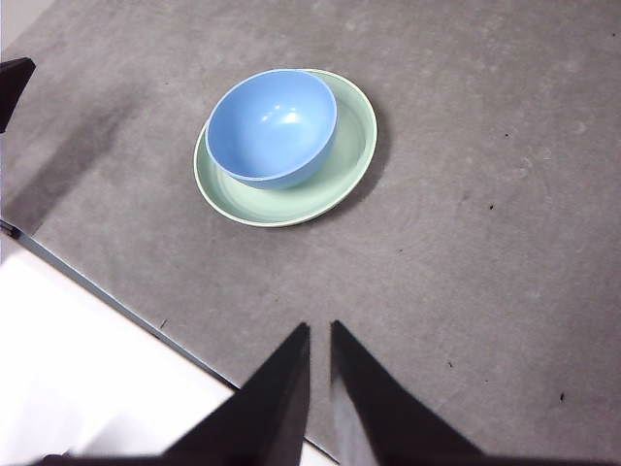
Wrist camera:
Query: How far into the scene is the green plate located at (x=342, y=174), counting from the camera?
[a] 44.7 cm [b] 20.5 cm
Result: a
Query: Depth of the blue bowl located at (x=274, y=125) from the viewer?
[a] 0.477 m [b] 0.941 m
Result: a
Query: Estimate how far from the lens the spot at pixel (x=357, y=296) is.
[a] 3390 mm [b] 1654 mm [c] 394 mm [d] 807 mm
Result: c
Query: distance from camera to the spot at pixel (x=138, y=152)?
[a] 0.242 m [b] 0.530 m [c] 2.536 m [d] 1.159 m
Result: b
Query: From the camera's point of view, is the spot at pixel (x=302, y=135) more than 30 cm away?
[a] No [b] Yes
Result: b
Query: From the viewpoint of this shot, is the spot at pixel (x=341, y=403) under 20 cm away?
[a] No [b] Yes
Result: b
